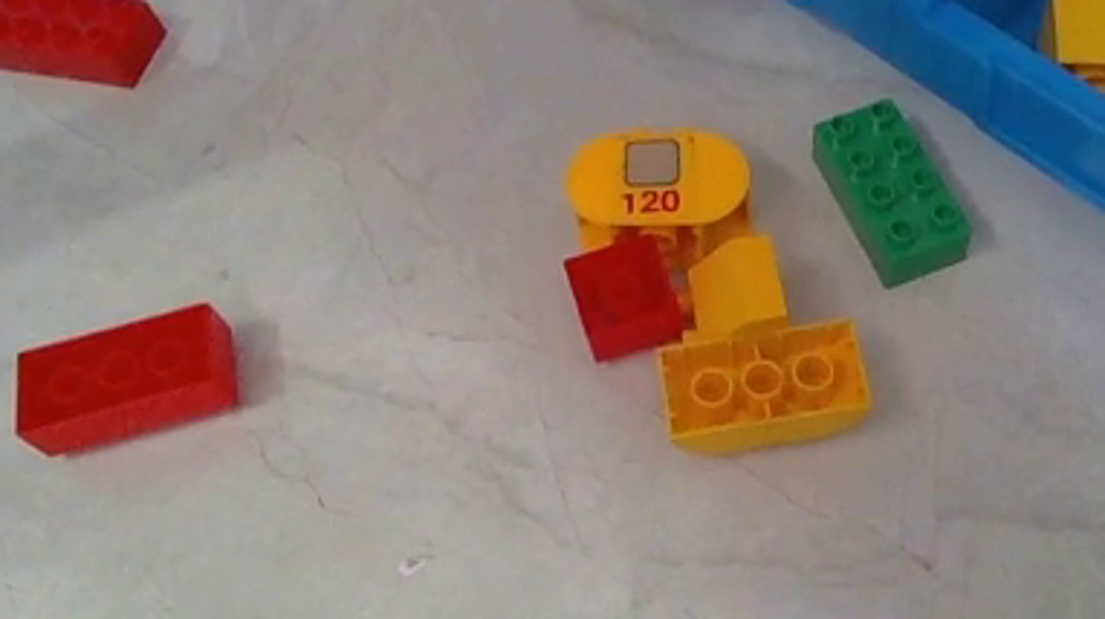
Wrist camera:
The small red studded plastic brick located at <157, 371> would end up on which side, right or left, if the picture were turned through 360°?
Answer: Left
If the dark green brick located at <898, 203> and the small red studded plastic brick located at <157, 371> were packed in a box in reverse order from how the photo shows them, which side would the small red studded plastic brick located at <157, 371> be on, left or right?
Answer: Right
